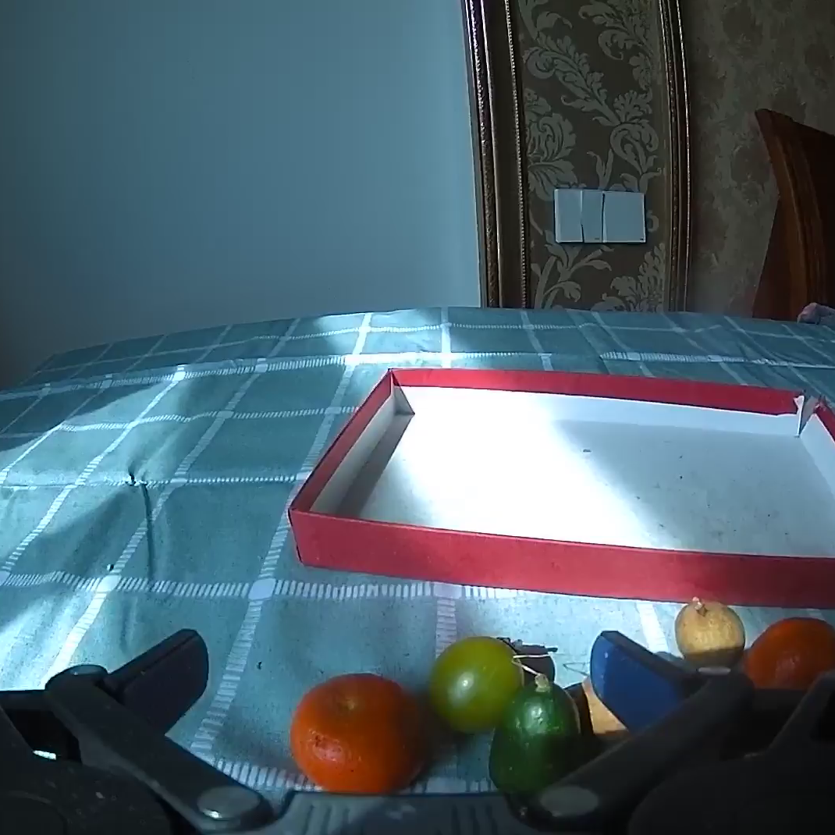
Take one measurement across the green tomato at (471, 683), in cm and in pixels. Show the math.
True size ≈ 3.4 cm
Endpoints: (446, 722), (500, 640)
Size in the image = √((500 - 446)² + (722 - 640)²) = 98 px
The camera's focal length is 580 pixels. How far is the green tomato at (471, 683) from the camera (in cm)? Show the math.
Depth = focal length · true size / size in the image = 580 · 3.4 / 98 = 20.1 cm
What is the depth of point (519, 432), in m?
0.382
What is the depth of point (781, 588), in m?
0.217
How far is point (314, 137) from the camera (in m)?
0.747
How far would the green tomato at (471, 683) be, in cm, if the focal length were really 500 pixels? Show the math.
Depth = focal length · true size / size in the image = 500 · 3.4 / 98 = 17.3 cm
